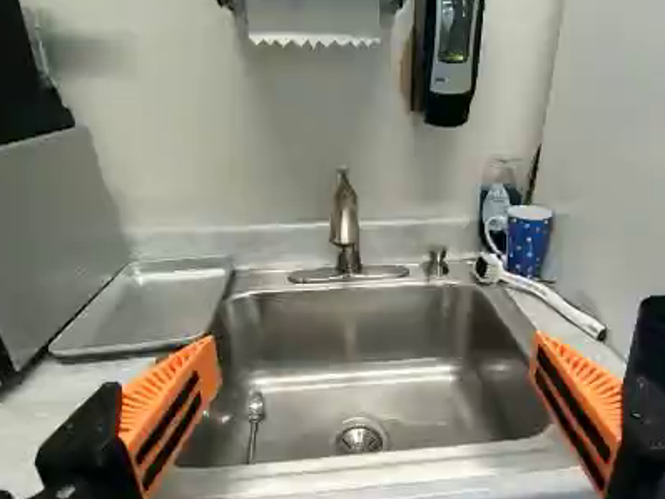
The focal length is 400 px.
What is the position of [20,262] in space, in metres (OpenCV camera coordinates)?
(-0.458, 0.020, 0.633)

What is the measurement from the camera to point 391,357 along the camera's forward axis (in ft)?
2.874

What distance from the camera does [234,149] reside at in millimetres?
877

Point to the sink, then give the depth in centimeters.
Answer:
(390, 356), 87.5 centimeters

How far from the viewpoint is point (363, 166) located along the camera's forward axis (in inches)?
35.09

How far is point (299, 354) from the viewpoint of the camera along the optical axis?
0.873 metres

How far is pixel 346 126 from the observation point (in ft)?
2.808

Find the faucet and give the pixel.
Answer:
(348, 226)

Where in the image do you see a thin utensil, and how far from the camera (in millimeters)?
[258,413], 801 millimeters

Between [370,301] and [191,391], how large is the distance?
2.262 feet

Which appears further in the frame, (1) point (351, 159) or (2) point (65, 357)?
(1) point (351, 159)

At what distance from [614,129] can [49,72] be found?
39.90 inches

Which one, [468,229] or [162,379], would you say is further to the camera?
[468,229]

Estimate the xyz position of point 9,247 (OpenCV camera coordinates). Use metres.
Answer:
(-0.457, -0.002, 0.610)

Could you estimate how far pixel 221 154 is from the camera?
0.882 meters

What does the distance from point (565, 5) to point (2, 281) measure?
3.362 feet

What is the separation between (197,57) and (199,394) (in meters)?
0.794

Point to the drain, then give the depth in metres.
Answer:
(360, 439), 0.741 metres

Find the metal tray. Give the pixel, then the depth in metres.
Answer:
[147, 306], 0.797 metres

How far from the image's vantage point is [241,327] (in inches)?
32.90

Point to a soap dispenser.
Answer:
(451,35)

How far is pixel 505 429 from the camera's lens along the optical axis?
63.5 centimetres

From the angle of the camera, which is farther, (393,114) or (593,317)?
(393,114)
